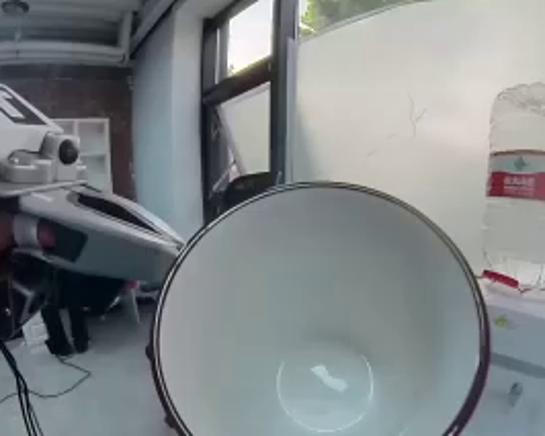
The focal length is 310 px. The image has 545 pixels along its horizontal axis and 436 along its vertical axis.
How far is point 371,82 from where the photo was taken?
1.534 meters

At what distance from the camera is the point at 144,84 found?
311.1cm

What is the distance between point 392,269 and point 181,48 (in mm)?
3054

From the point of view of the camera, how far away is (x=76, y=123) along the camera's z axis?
118.03 inches

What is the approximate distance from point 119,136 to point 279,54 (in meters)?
2.147

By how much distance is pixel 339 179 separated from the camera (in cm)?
171.4

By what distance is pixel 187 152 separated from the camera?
8.987ft

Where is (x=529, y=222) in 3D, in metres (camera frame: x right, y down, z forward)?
(0.518, -0.026, 0.516)

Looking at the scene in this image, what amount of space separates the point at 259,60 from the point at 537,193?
2070 mm

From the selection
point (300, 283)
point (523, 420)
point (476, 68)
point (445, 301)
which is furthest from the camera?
point (476, 68)

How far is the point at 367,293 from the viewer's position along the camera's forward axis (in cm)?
9.1

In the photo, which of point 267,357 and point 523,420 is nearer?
point 267,357

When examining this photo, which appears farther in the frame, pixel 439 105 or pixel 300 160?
pixel 300 160

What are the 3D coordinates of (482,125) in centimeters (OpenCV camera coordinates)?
(80.8, -42.1, 110.8)

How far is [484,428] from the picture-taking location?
0.520 metres

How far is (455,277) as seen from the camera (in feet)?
0.250

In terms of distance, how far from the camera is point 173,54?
259.1 cm

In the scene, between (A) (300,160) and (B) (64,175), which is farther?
(A) (300,160)

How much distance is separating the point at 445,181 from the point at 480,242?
30.6cm

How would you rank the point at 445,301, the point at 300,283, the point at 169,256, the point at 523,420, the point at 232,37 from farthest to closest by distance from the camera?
the point at 232,37 → the point at 523,420 → the point at 169,256 → the point at 300,283 → the point at 445,301

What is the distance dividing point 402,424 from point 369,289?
0.042 m

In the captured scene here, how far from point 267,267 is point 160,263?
4.47 inches

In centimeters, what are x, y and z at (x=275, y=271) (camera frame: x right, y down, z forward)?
(0.1, 1.7, 9.8)
